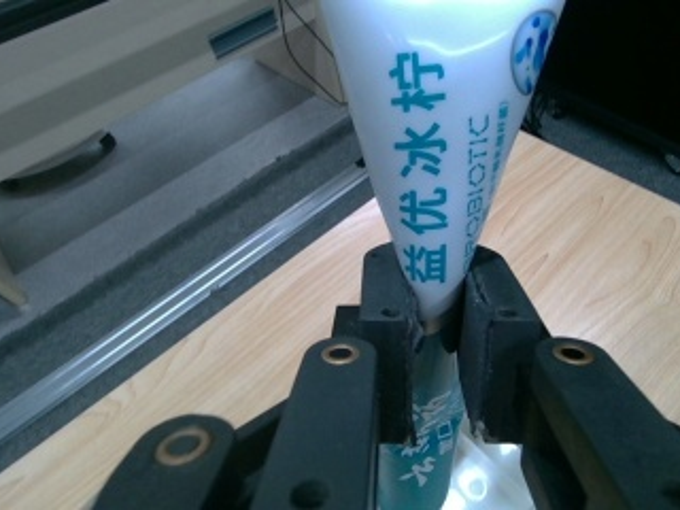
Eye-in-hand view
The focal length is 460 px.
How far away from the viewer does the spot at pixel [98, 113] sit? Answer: 48.5 inches.
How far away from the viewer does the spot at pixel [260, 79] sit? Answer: 76.0 inches.
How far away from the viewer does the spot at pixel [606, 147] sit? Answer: 53.3 inches.
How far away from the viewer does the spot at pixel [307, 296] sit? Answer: 17.3 inches.
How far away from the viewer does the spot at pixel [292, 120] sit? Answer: 67.1 inches.
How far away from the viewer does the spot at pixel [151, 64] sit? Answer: 48.9 inches.
